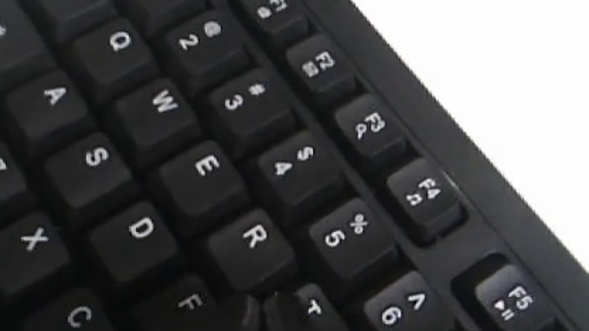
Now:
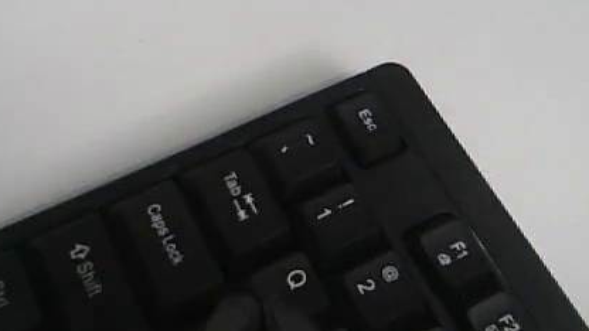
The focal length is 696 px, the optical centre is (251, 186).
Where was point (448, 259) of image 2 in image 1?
[267, 12]
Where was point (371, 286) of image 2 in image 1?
[193, 40]
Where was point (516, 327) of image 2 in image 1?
[332, 62]
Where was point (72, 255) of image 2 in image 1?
out of view
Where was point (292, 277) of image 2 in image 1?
[116, 40]
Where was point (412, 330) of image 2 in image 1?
[235, 75]
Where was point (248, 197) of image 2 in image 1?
out of view
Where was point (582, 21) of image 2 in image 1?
out of view
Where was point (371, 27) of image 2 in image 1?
out of view
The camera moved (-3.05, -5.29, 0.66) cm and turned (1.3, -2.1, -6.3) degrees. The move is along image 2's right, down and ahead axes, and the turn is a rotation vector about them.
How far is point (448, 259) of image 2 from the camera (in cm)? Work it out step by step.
In image 1: (267, 12)
Lens distortion: small
Without the rotation = (267, 12) rotated by (-1.3, 2.1, 6.3) degrees = (310, 33)
Disparity in y = 33 - 259 = -226 px
Pixels from centre = 33 - 186 = -153 px
Depth = (focal length × move down - pixels from centre × move ahead) / disparity = (696 × (-5.29) - (-153) × 0.66) / (-226) = (-3681.84 - (-100.98)) / (-226) = -3580.86 / (-226) = 15.8 cm
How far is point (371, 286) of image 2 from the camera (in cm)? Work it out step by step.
In image 1: (193, 40)
Lens distortion: small
Without the rotation = (193, 40) rotated by (-1.3, 2.1, 6.3) degrees = (234, 53)
Disparity in y = 53 - 286 = -233 px
Pixels from centre = 53 - 186 = -133 px
Depth = (focal length × move down - pixels from centre × move ahead) / disparity = (696 × (-5.29) - (-133) × 0.66) / (-233) = (-3681.84 - (-87.78)) / (-233) = -3594.06 / (-233) = 15.4 cm
